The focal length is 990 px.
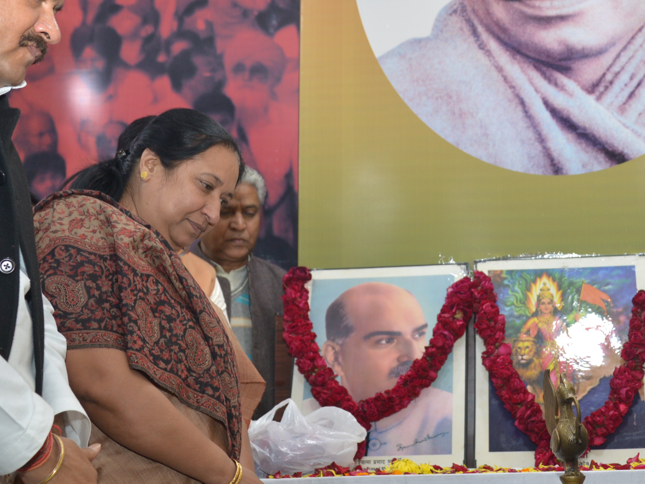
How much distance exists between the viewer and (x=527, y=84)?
365 centimetres

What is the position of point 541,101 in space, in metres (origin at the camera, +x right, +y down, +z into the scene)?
(0.81, -0.52, 3.63)

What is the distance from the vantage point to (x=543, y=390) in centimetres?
241

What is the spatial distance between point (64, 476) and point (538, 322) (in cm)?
196

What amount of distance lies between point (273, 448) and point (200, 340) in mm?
675

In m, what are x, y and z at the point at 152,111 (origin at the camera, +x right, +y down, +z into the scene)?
(-0.69, -0.54, 4.29)

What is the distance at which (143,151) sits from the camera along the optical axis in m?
2.68

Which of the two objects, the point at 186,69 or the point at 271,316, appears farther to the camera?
the point at 186,69

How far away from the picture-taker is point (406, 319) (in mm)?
3322

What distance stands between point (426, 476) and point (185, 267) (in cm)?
89

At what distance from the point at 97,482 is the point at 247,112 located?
2590mm

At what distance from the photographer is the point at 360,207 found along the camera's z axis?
3680 mm

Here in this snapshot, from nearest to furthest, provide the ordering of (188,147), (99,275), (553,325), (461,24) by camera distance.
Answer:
(99,275) → (188,147) → (553,325) → (461,24)

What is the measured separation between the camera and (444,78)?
3.74m

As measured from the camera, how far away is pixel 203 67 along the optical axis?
4.32 meters

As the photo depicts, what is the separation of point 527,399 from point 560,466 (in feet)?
0.82

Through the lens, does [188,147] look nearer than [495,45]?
Yes

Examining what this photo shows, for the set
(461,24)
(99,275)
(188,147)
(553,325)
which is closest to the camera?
(99,275)

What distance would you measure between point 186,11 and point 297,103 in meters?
0.63

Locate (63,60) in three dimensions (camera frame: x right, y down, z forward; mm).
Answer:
(-1083, -762, 4421)

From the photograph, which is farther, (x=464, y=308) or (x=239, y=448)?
(x=464, y=308)

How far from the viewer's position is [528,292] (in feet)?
10.7

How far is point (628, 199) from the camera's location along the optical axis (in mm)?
3491
